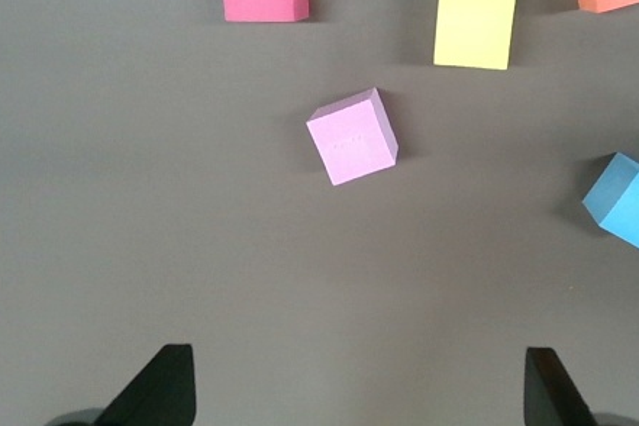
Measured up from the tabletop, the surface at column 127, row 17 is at 0 mm.
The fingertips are 396 mm off the tabletop.
